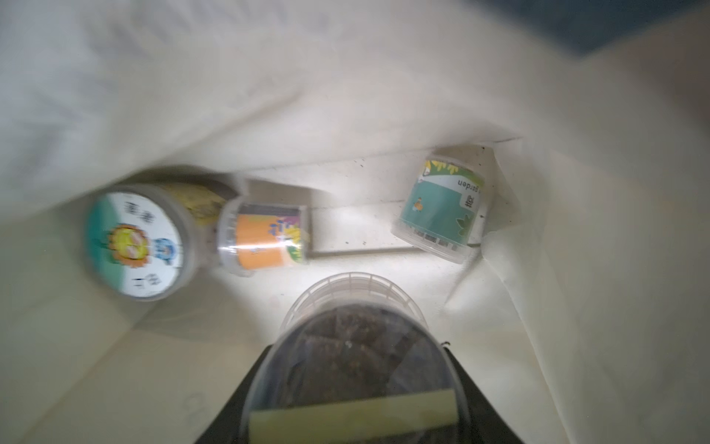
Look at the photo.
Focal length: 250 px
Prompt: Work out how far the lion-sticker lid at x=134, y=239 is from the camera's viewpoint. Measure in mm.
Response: Approximately 178 millimeters.

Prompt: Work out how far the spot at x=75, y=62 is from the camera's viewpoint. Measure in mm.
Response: Approximately 55 millimeters.

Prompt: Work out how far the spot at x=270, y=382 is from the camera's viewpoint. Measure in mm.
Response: Approximately 67 millimeters.

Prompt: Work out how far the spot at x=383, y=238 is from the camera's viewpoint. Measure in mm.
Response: Approximately 241 millimeters.

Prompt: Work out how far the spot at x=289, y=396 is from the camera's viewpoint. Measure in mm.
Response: Approximately 64 millimeters.

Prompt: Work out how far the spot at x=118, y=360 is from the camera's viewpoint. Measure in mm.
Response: Approximately 187 millimeters.

